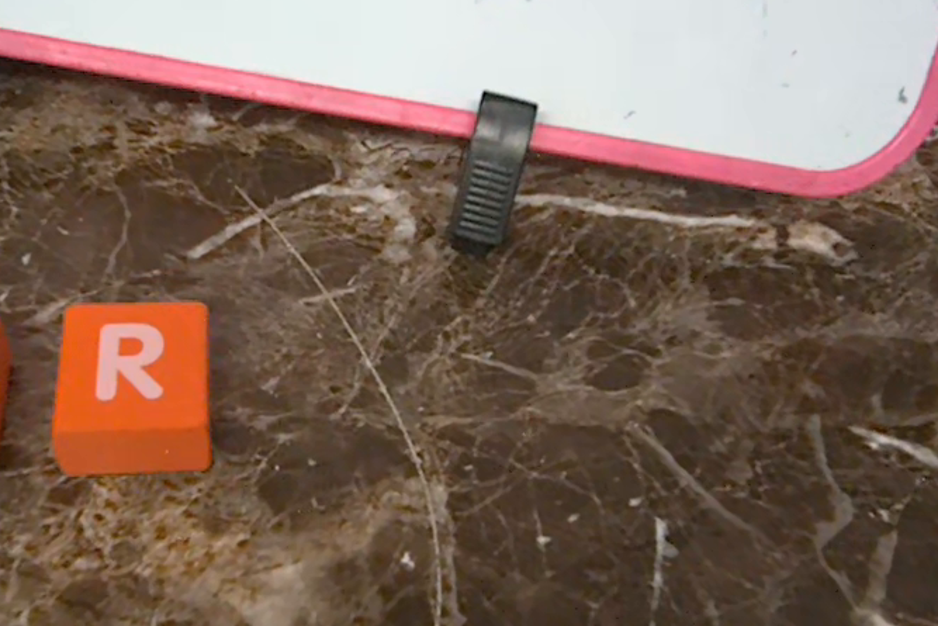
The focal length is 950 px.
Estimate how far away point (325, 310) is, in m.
0.22
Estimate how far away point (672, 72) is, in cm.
21.3
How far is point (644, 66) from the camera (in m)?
0.21
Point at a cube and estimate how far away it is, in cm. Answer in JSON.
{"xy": [131, 403], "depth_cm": 18.2}
